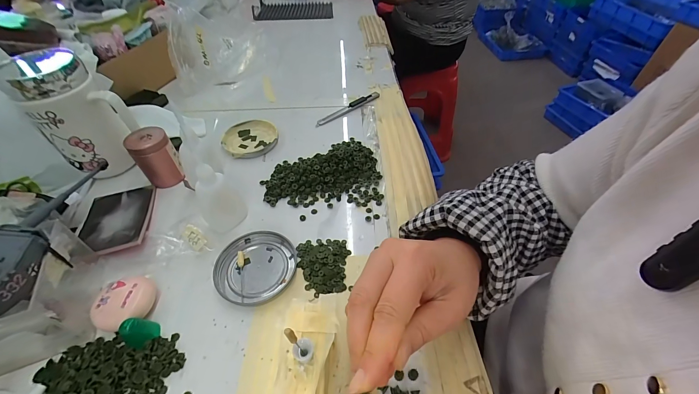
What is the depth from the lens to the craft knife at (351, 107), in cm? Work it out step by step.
Edges: (315, 125), (378, 92)
Actual size across the view ≈ 11.7 cm
Size in pixels = sqrt((378 - 315)^2 + (125 - 92)^2) = 71 px
Focal length ≈ 300 px
Distance = focal length * actual size / size in pixels = 300 * 11.7 / 71 = 49.4 cm
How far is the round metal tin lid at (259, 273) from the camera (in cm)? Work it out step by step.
Edges: (213, 268), (296, 268)
Actual size across the view ≈ 8.4 cm
Size in pixels = 296 - 213 = 83 px
Distance = focal length * actual size / size in pixels = 300 * 8.4 / 83 = 30.4 cm
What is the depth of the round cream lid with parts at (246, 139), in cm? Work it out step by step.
Edges: (222, 147), (277, 131)
Actual size across the view ≈ 8.5 cm
Size in pixels = sqrt((277 - 222)^2 + (147 - 131)^2) = 57 px
Distance = focal length * actual size / size in pixels = 300 * 8.5 / 57 = 44.7 cm
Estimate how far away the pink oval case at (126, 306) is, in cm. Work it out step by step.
Edges: (90, 318), (156, 285)
Actual size across the view ≈ 6.6 cm
Size in pixels = sqrt((156 - 90)^2 + (318 - 285)^2) = 74 px
Distance = focal length * actual size / size in pixels = 300 * 6.6 / 74 = 26.8 cm
